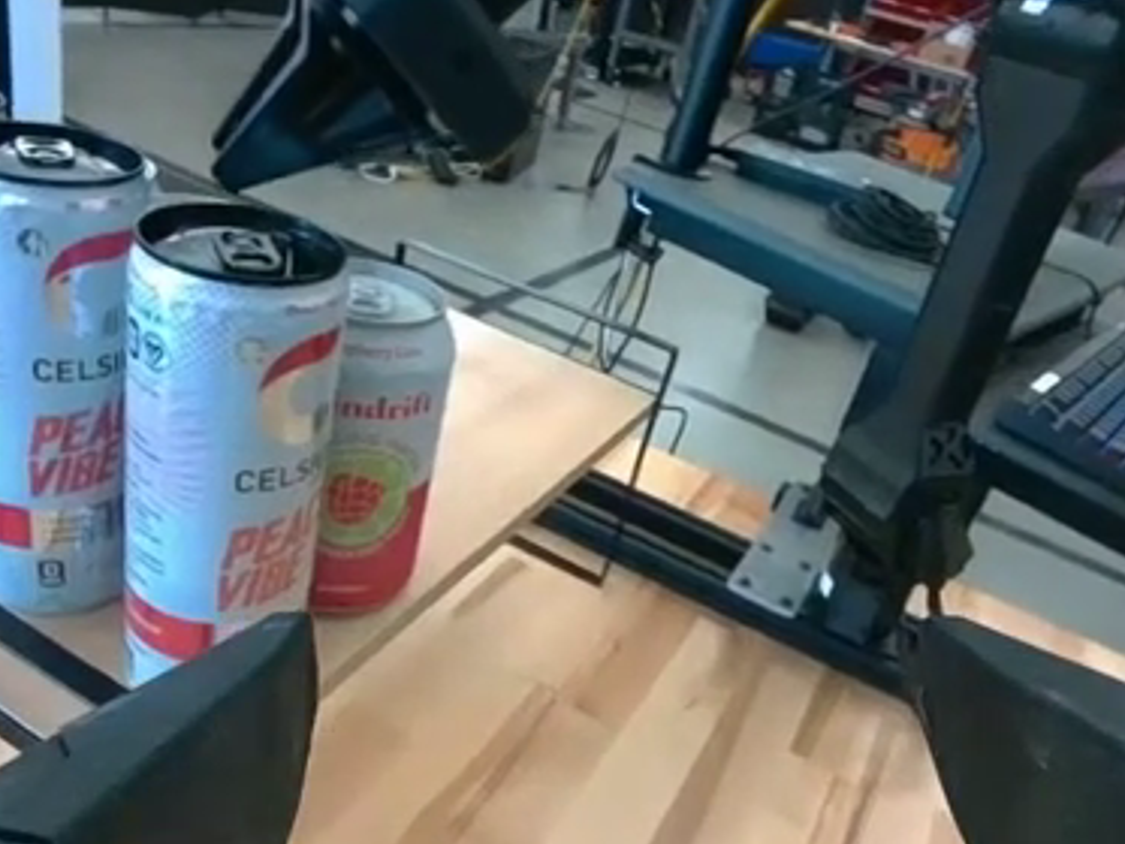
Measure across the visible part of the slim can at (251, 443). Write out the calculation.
Real size ≈ 5.3 cm
Opposite edges: (128, 443), (327, 443)
Apparent size = 327 - 128 = 199 px
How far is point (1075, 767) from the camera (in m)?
0.080
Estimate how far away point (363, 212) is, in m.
3.641
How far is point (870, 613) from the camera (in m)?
0.636
